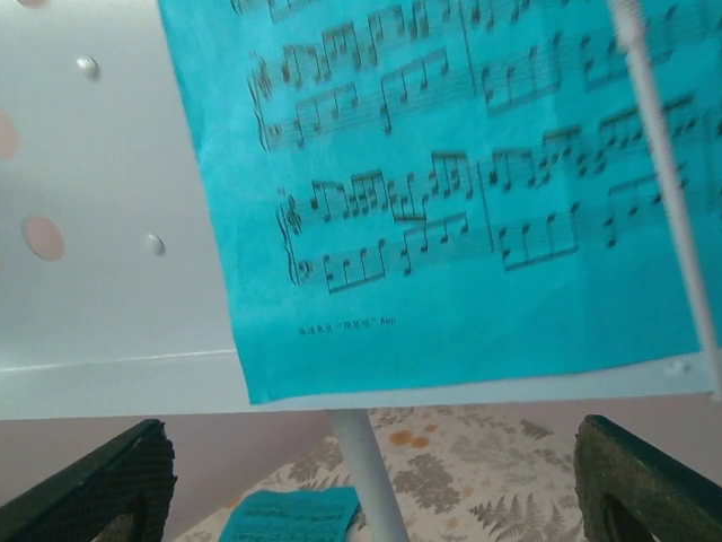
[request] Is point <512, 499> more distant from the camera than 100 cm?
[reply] no
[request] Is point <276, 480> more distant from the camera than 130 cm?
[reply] no
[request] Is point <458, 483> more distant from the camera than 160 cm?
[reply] no
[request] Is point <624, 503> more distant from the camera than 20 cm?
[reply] no
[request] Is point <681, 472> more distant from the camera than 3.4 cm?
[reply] yes
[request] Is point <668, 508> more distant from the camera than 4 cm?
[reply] yes
